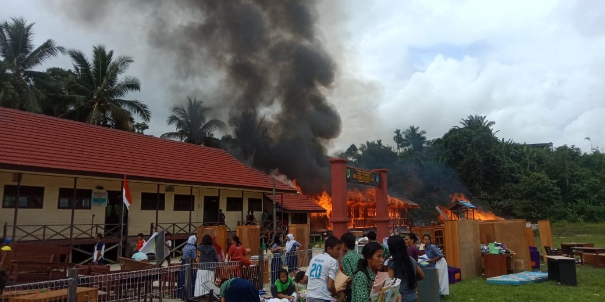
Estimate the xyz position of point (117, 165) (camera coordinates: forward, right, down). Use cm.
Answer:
(1708, -793, 63)

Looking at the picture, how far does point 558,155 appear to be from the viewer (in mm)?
40656

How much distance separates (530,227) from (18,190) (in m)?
18.5

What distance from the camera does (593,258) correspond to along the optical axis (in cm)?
1386

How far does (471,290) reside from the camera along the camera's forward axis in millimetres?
9445

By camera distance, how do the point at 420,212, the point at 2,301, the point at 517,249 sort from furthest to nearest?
1. the point at 420,212
2. the point at 517,249
3. the point at 2,301

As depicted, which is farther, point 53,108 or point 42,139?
point 53,108

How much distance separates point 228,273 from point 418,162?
4055 cm

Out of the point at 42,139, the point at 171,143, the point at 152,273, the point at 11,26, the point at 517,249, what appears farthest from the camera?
the point at 11,26

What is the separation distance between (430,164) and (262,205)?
23.9 metres

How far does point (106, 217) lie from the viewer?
17469 mm

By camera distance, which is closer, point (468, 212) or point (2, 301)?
point (2, 301)

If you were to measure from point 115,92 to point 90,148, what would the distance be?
15924 millimetres

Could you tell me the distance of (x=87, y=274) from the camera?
822 centimetres

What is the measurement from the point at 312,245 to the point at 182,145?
393 inches

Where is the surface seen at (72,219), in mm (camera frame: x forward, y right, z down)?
(15422, -8891, 2642)

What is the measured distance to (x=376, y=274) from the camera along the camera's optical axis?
453 centimetres

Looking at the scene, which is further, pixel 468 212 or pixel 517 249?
pixel 468 212

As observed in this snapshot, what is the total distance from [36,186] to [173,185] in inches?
233

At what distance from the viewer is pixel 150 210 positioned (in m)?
19.0

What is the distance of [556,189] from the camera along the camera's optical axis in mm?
34562

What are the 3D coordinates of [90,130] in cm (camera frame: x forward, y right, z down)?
(1928, -1025, -100)

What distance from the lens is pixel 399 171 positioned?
153 feet
